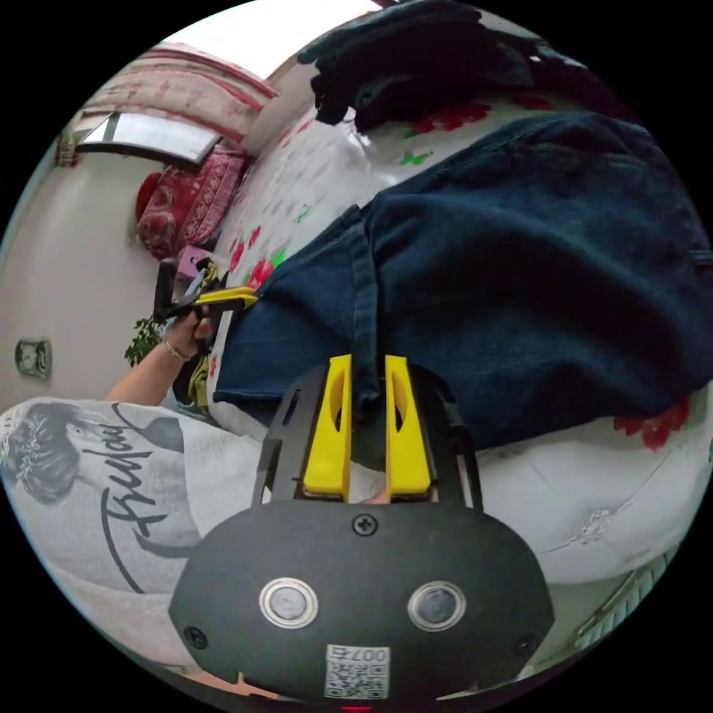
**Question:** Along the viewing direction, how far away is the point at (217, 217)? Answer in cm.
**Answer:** 107.6 cm

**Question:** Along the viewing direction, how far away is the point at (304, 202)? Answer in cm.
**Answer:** 36.3 cm

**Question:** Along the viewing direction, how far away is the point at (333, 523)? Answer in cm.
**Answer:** 4.5 cm

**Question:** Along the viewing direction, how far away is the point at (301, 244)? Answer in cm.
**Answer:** 32.9 cm

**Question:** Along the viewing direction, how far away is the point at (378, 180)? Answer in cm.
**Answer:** 23.6 cm

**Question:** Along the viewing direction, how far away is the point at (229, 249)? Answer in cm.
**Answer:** 76.4 cm

